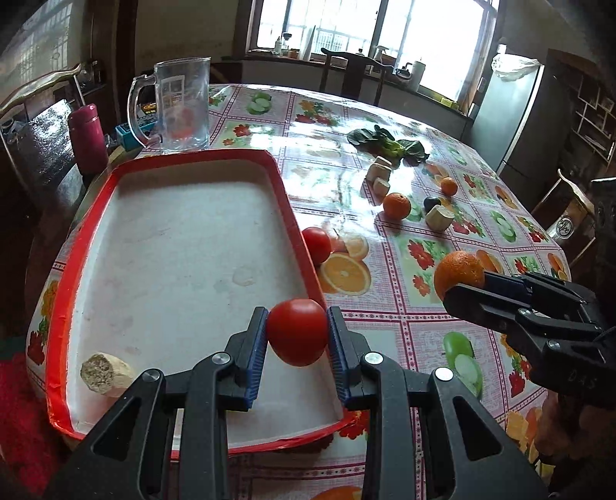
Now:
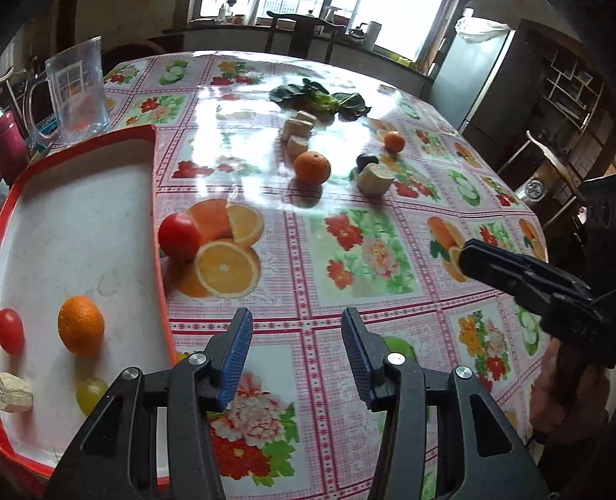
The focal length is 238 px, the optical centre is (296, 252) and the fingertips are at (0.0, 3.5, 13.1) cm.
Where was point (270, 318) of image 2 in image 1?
[380, 311]
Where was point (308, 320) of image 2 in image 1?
[404, 315]
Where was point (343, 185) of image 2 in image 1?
[415, 221]
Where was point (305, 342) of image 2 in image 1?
[403, 330]
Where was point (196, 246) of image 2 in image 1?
[327, 255]
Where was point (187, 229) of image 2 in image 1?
[324, 241]
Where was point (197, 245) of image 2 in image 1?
[328, 254]
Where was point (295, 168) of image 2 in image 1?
[384, 205]
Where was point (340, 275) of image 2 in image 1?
[421, 286]
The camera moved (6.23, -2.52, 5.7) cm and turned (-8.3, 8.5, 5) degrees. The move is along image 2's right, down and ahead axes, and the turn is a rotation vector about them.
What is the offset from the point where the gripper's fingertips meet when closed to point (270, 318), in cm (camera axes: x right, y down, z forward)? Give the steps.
In image 1: (380, 311)
Lens distortion: too large to triangulate
Estimated depth: about 14.7 cm
Right of the camera: about -1.7 cm
Down from the camera: about 4.2 cm
From the fingertips = (right, down, depth) - fingertips = (-1.7, 4.2, 14.7) - (0.0, 3.5, 13.1) = (-1.7, 0.7, 1.6) cm
Is that point where the fingertips would close? maybe
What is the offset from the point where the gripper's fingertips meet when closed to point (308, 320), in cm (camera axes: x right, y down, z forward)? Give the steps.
In image 1: (404, 315)
Lens distortion: too large to triangulate
Estimated depth: about 15.2 cm
Right of the camera: about 0.8 cm
Down from the camera: about 4.5 cm
From the fingertips = (right, down, depth) - fingertips = (0.8, 4.5, 15.2) - (0.0, 3.5, 13.1) = (0.8, 1.0, 2.1) cm
Is that point where the fingertips would close? no
